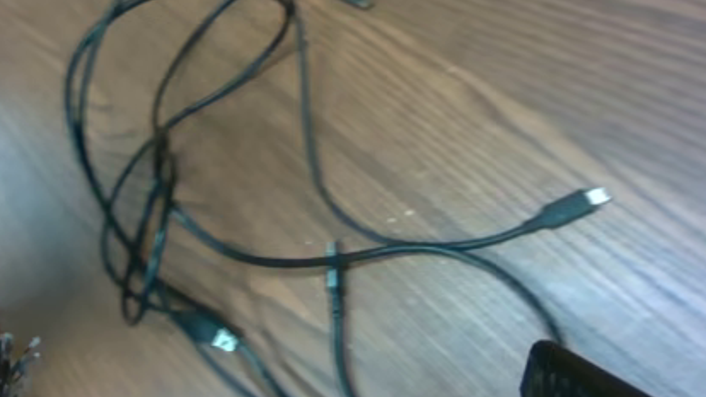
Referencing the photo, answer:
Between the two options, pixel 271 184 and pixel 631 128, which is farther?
pixel 271 184

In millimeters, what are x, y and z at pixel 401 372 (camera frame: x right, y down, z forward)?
(24, 90, 301)

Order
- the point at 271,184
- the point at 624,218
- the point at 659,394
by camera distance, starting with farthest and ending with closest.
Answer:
the point at 271,184
the point at 624,218
the point at 659,394

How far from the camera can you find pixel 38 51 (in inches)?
18.09

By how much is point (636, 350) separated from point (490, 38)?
17.8 centimetres

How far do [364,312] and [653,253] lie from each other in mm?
143

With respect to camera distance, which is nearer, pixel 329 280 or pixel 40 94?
pixel 329 280

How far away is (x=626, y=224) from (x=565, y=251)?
0.100 feet

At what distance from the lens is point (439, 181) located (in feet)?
1.051

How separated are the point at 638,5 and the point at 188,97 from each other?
284 mm

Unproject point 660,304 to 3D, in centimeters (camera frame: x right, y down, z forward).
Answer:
(13.8, 4.7, 27.6)

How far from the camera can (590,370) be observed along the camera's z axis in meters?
0.087

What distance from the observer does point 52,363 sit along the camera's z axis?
37.2 cm

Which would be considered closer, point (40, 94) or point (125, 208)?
point (125, 208)

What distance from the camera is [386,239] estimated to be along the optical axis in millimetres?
321

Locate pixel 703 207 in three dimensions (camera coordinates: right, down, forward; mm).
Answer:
(160, 3, 280)

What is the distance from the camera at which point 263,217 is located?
0.348 metres

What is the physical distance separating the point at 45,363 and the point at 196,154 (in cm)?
18.6

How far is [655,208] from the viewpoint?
0.936 ft

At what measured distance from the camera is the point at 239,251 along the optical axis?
34.7 centimetres

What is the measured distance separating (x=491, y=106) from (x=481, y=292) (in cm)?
10.3

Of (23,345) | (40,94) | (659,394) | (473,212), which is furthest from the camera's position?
(40,94)

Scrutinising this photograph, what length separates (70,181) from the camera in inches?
16.08
